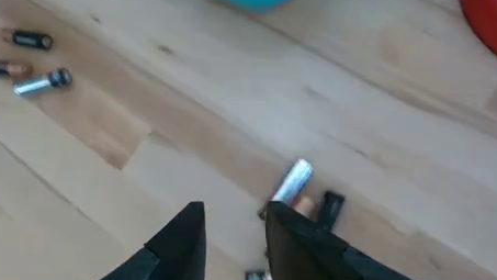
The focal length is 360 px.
Q1. teleop check: sideways distance from claw to the black-and-copper battery near (35, 40)?
A1. left by 15.5 cm

Q2. teleop check: sideways distance from claw to the small battery near (15, 70)?
A2. left by 17.3 cm

Q3. How far should the end effector advance along its axis to be level with the black-and-copper battery near (35, 40)?
A3. about 23.5 cm

